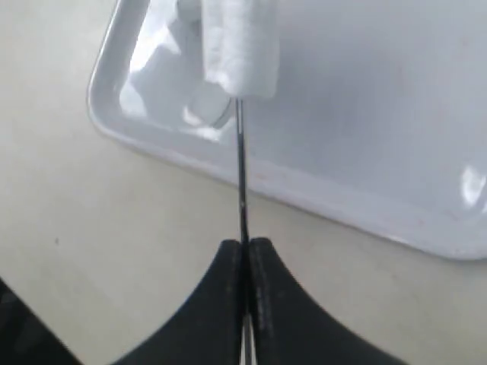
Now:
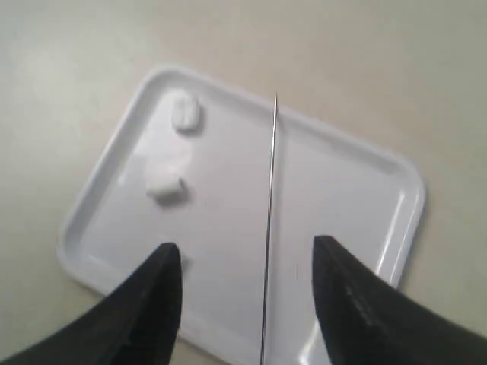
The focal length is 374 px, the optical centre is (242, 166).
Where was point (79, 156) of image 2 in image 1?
[98, 10]
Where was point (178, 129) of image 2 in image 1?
out of view
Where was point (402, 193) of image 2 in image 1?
out of view
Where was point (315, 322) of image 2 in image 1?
[444, 119]
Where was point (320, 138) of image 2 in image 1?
out of view
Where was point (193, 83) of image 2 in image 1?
out of view
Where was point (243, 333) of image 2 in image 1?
[337, 159]
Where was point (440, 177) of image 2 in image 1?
out of view
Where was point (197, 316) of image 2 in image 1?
[270, 153]
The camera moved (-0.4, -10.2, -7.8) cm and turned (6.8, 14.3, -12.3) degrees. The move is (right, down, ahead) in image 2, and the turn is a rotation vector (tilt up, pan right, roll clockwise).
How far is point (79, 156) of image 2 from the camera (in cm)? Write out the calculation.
Match in image 1: (98, 10)
Lens distortion: small
With the camera's turn undone = (98, 10) rotated by (-6.8, -14.3, 12.3) degrees = (25, 5)
Shift in y = 5 - 156 = -151 px
Pixels from centre = 5 - 166 = -161 px
Depth = (focal length · move down - pixels from centre · move ahead) / shift = (374 · (-10.2) - (-161) · (-7.8)) / (-151) = (-3814.8 - 1255.8) / (-151) = -5070.6 / (-151) = 33.6 cm
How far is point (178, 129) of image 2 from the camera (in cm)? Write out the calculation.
Match in image 1: out of view, so can't triangulate
Estimated depth ≈ 33.8 cm
